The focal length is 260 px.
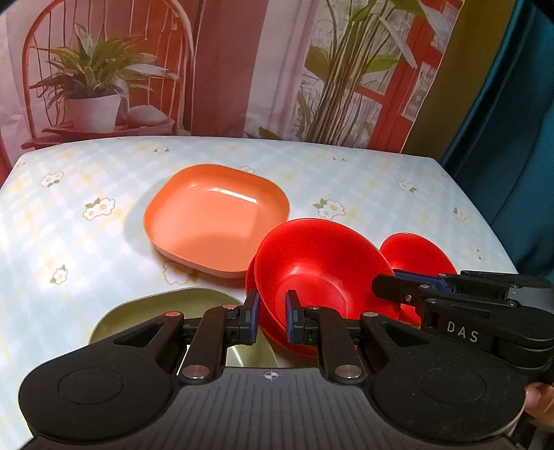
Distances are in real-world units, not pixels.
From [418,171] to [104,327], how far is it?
24.48 inches

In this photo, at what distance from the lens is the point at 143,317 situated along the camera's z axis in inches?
7.56

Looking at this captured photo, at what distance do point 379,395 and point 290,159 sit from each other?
0.412m

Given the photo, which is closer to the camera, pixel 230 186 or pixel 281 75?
pixel 230 186

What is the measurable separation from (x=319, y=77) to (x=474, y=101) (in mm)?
520

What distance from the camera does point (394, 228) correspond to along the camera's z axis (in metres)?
0.359

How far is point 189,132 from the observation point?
1.674ft

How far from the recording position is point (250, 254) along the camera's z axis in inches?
10.97

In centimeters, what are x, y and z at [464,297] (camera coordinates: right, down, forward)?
(11.3, 3.8, 11.6)

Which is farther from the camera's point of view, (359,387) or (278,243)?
(278,243)

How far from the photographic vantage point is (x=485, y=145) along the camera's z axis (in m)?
0.469

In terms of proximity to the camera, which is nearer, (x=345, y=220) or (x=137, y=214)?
(x=137, y=214)

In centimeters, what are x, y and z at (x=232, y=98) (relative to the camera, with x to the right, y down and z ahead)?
(-7.9, -27.1, 46.5)

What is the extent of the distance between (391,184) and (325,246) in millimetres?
298

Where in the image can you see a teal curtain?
[512,121]

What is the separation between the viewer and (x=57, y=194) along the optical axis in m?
0.280

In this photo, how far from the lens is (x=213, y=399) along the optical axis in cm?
4.9

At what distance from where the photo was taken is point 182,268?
0.835 feet
